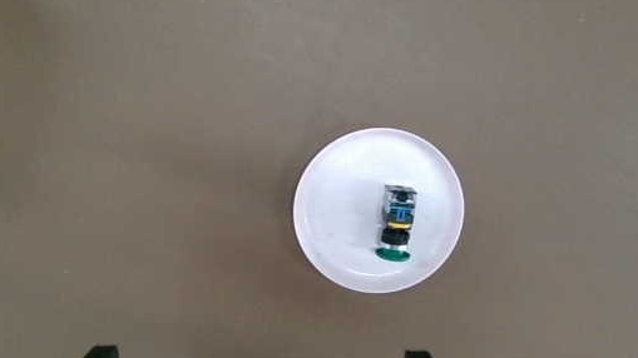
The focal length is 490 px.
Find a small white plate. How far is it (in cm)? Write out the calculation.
Location: (340, 188)
Edges: (293, 210), (463, 210)
Span in pixels = 463 - 293 = 170 px
Real span ≈ 18.8 cm
Distance from the camera = focal length * real span / span in pixels = 490 * 18.8 / 170 = 54.2 cm
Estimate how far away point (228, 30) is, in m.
0.520
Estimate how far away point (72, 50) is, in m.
0.528
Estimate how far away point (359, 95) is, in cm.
52.9
